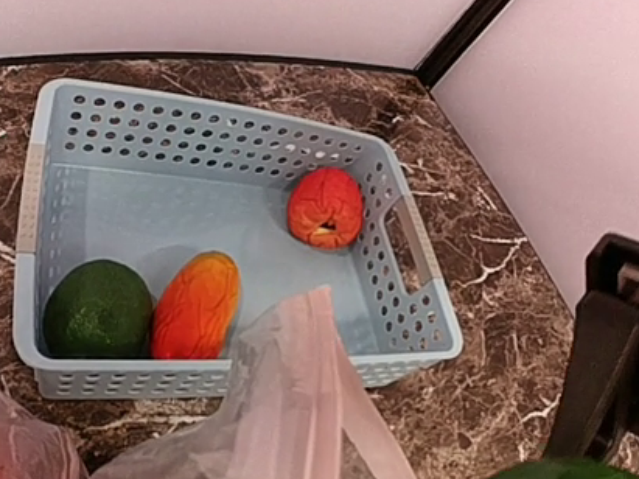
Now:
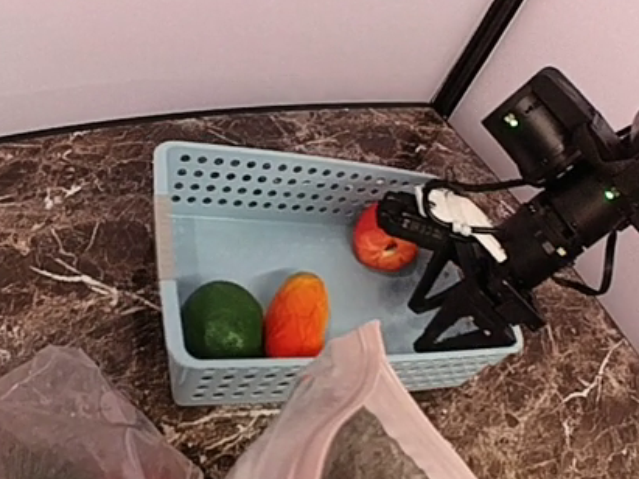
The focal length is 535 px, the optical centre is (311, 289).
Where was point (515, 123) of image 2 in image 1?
moved
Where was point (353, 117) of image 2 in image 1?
[328, 76]
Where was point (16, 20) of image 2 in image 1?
out of view
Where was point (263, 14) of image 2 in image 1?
out of view
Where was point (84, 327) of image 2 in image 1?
out of view
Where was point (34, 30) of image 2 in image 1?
out of view
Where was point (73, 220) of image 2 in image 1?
out of view
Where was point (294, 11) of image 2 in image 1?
out of view
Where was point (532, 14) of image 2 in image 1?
out of view
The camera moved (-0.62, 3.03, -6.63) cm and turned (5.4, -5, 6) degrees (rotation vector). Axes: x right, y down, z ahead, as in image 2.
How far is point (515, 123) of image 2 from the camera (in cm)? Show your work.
Match in image 1: it moved, so can't triangulate
Estimated depth ≈ 34.3 cm
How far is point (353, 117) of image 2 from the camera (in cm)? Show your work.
Match in image 1: (328, 76)
Lens distortion: too large to triangulate
Estimated depth ≈ 71.5 cm
